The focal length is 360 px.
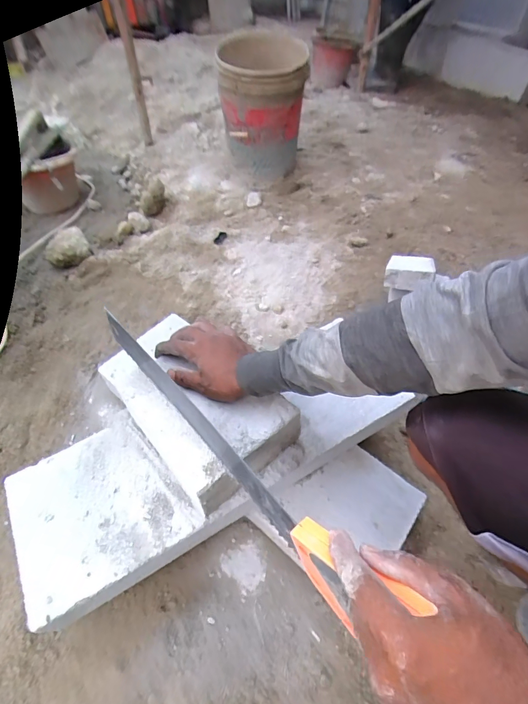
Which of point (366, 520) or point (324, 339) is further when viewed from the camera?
point (366, 520)

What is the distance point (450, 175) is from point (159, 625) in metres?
1.632

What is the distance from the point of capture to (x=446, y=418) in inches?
14.11

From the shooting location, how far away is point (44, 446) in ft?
2.327

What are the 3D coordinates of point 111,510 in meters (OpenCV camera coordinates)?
(-0.203, 0.211, 0.476)

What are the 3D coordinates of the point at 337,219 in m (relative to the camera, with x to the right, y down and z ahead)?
(0.243, -0.441, 1.188)

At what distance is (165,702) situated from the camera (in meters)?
0.477

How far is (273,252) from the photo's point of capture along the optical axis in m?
1.075

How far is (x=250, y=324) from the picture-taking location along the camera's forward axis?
0.882 m

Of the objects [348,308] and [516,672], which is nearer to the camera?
[516,672]

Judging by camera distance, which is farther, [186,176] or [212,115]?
[212,115]

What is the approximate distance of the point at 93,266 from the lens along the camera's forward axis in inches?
41.96

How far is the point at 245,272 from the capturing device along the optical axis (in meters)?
1.012

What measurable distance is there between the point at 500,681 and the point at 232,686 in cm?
44.5

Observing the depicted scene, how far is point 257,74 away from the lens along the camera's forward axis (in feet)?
3.669

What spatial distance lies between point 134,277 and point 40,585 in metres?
0.782

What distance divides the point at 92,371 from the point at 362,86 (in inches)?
89.83

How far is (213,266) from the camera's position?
1.045 m

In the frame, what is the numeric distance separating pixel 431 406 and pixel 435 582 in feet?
0.586

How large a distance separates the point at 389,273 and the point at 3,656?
2.989 feet

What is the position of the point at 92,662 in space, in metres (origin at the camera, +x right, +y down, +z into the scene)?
(-0.236, 0.429, 0.493)

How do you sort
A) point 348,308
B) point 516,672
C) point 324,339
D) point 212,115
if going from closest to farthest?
point 516,672 → point 324,339 → point 348,308 → point 212,115

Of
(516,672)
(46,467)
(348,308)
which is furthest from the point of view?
(348,308)
